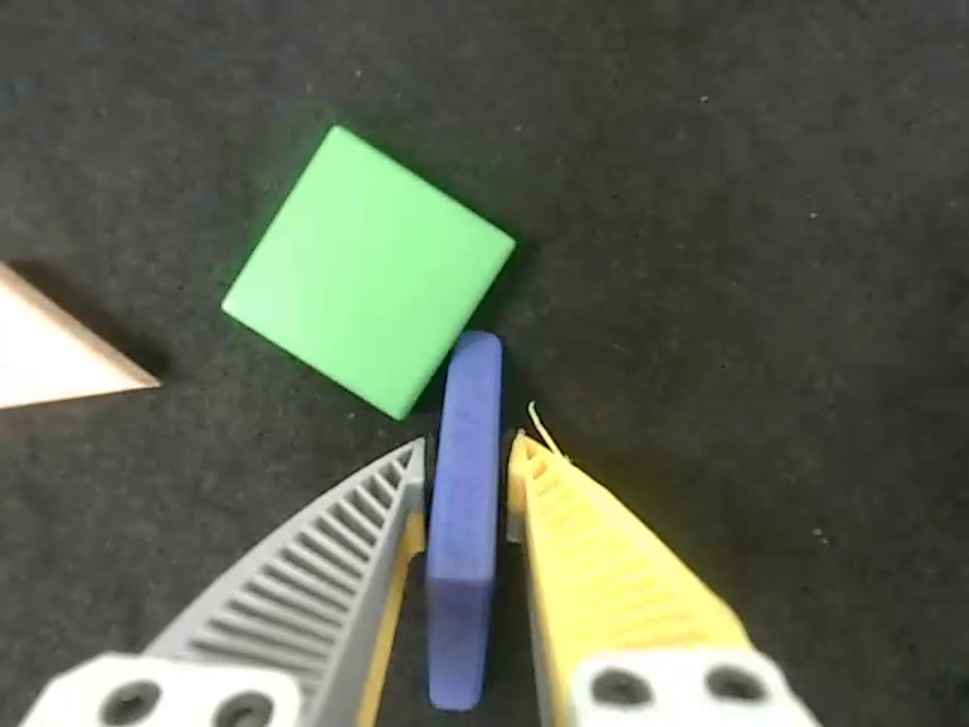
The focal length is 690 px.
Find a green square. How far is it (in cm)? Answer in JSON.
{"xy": [371, 268], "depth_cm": 10.6}
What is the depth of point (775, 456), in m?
0.110
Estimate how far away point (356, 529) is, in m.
0.100
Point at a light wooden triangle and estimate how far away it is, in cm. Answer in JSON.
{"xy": [52, 359], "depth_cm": 10.9}
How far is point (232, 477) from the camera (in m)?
0.114
